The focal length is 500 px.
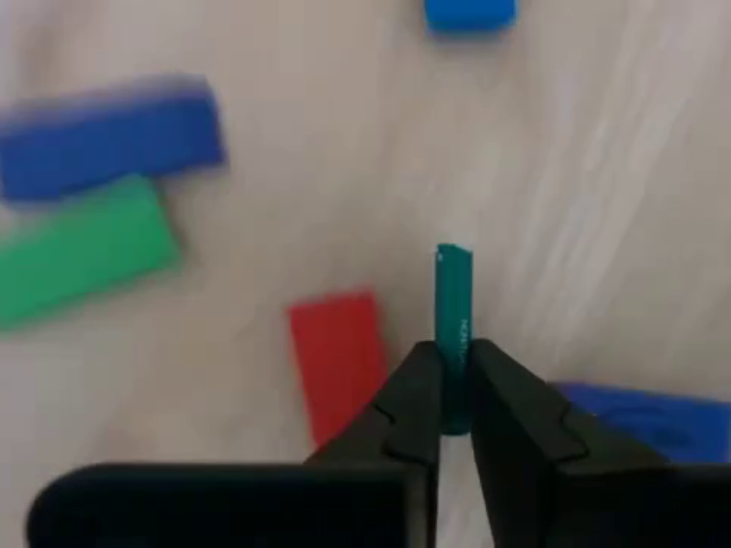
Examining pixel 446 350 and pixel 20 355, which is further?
pixel 20 355

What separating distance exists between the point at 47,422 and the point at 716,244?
0.170m

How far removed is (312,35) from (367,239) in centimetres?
5.3

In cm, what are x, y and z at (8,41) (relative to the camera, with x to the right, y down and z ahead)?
(-8.6, -5.6, 12.4)

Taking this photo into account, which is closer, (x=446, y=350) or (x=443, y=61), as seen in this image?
(x=446, y=350)

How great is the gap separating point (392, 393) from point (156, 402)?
0.227 ft

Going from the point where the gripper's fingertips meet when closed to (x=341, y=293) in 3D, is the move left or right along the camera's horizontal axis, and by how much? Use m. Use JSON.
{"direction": "left", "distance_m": 0.024}

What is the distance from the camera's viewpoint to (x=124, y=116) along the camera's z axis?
118 millimetres

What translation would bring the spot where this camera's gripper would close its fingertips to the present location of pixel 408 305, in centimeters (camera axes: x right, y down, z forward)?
(-0.8, -1.1, 1.2)

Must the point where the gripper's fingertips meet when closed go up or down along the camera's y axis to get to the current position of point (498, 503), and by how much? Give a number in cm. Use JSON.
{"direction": "down", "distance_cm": 1.8}

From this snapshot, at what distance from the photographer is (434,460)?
0.198 feet

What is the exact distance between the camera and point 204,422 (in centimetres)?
12.0

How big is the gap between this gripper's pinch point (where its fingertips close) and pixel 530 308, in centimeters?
2.7

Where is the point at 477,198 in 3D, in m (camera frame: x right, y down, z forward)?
(0.028, -0.019, 0.121)

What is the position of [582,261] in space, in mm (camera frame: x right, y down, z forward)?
(55, -3, 120)

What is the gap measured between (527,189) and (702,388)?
68 millimetres

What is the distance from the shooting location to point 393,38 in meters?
0.123

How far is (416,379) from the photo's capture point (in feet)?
0.274

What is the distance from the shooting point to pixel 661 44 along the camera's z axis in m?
0.122

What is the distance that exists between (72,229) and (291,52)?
66mm

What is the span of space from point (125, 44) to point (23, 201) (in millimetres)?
44

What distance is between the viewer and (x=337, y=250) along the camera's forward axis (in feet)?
0.397

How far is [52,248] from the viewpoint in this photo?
11.5 cm

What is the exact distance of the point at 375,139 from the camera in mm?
122
